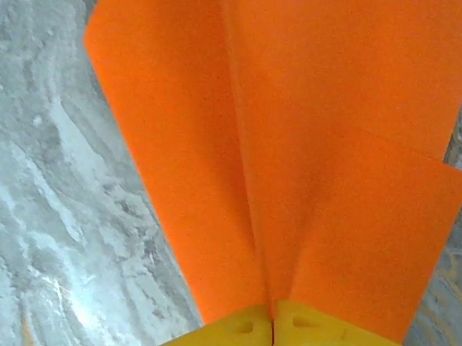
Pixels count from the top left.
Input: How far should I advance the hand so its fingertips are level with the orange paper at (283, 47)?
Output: The axial distance from the jaws to the orange paper at (283, 47) is 1.5in.
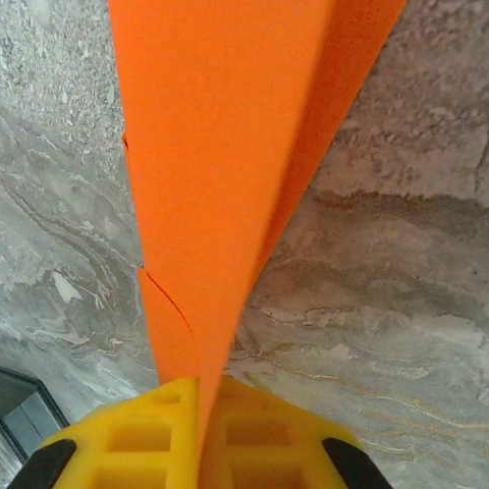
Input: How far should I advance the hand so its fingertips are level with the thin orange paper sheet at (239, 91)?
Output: The axial distance from the jaws to the thin orange paper sheet at (239, 91) is 0.7in.
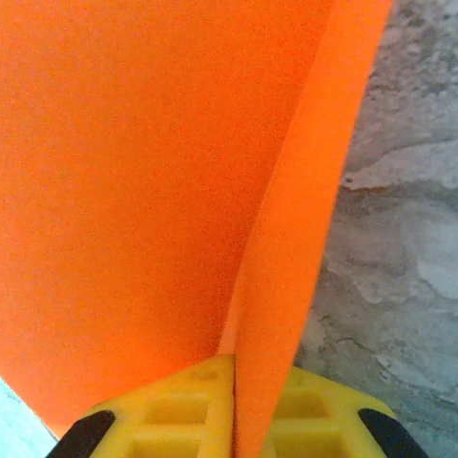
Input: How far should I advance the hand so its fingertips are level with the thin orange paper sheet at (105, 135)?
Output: The axial distance from the jaws to the thin orange paper sheet at (105, 135) is 0.5in.
